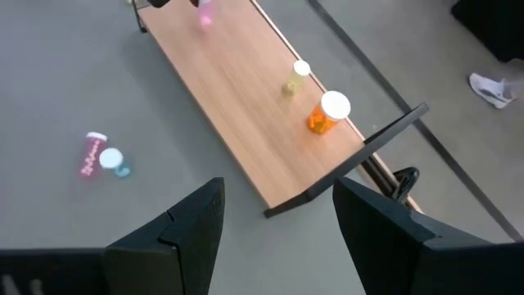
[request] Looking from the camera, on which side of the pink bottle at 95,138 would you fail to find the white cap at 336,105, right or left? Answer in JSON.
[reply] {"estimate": "left"}
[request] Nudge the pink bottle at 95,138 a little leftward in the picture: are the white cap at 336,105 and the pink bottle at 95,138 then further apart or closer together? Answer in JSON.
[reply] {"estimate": "further apart"}
